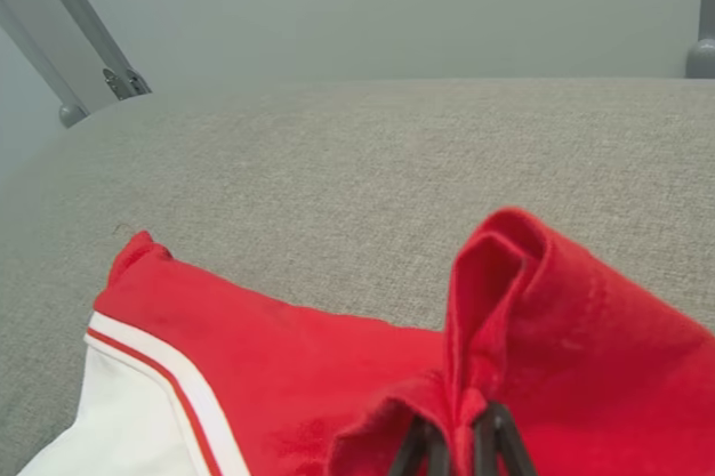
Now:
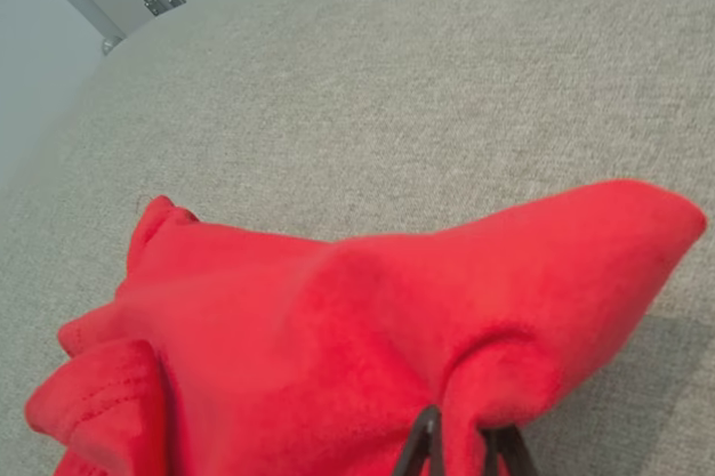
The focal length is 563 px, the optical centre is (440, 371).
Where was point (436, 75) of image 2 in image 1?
[361, 180]
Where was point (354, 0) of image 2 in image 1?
[305, 117]
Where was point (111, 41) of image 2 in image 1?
[71, 109]
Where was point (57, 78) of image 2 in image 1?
[11, 133]
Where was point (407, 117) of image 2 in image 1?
[337, 205]
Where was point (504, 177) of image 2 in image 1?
[400, 251]
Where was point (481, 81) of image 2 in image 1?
[392, 188]
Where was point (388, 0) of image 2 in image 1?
[331, 122]
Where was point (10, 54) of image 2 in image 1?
out of view
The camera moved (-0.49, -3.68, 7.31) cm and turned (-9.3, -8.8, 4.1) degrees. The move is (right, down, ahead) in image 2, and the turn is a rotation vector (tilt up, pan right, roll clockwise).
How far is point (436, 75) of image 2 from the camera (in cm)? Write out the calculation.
In image 1: (361, 180)
Lens distortion: small
With the camera's turn undone = (361, 180) rotated by (9.3, 8.8, -4.1) degrees = (428, 78)
Parallax in x = 428 - 436 = -8 px, too small to triangulate
Estimated depth: about 22.3 cm
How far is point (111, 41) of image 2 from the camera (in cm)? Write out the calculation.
In image 1: (71, 109)
Lens distortion: too large to triangulate
Estimated depth: about 80.8 cm
